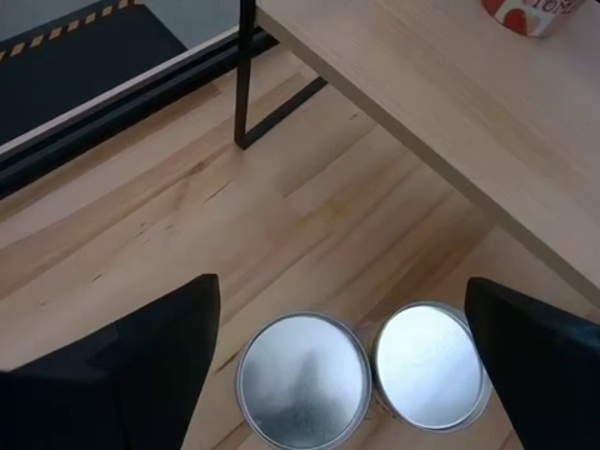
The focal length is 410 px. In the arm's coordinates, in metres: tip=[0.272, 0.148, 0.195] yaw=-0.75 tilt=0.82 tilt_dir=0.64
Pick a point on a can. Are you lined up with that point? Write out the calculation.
Can: at (303, 379)
Where the gripper would land if it went straight down: (295, 360)
Offset right in the picture ≈ 0.005 m
Offset up in the picture ≈ -0.009 m
Picture right, in the arm's axes = (cos(yaw), sin(yaw)) = (cos(-0.75), sin(-0.75)) = (0.732, -0.682)
Picture up, in the arm's axes = (-sin(yaw), cos(yaw)) = (0.682, 0.732)
Move = offset right × picture right + offset up × picture up = 0.005 × (0.732, -0.682) + (-0.009) × (0.682, 0.732) = (-0.002, -0.010) m
Target = tip + move = (0.272, 0.148) + (-0.002, -0.010) = (0.270, 0.138) m
Length of the move = √((-0.002)² + (-0.010)²) = 0.010 m
Lined up (within 0.02 m)? 0.010 < 0.02, so yes
